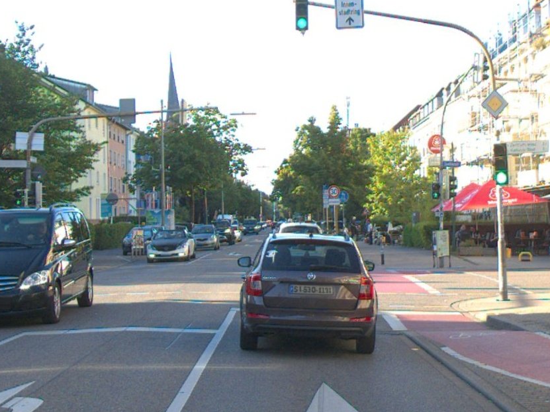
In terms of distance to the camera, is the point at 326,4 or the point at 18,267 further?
the point at 326,4

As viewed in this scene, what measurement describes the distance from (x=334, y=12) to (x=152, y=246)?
83.9 ft

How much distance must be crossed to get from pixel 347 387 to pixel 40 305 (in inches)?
323

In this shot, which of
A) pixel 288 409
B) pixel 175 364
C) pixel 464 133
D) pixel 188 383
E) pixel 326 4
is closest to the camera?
pixel 288 409

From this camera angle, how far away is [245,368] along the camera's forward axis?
11.9 m

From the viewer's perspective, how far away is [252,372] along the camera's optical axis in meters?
11.7

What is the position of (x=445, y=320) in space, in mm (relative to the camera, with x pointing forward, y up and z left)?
(18316, -1889, -2938)

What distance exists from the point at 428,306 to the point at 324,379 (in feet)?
33.0

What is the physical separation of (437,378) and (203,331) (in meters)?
5.40

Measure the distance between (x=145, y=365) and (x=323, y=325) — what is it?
6.79ft

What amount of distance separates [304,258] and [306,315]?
25.5 inches

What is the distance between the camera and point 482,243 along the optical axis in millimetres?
46577

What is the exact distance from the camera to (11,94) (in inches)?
1828

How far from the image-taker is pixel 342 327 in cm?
1238

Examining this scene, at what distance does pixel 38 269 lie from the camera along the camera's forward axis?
56.7 feet

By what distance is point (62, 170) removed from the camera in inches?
1975

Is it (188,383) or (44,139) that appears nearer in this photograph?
(188,383)

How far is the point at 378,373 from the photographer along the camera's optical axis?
37.9 feet

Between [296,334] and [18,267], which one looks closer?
[296,334]

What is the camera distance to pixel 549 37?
52129mm

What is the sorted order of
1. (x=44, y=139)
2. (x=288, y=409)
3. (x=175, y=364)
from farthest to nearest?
(x=44, y=139) > (x=175, y=364) > (x=288, y=409)

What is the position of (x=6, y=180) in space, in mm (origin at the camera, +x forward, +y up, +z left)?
(46293, 1043, 11476)

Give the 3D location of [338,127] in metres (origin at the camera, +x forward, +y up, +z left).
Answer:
(59.20, 4.16, -3.53)
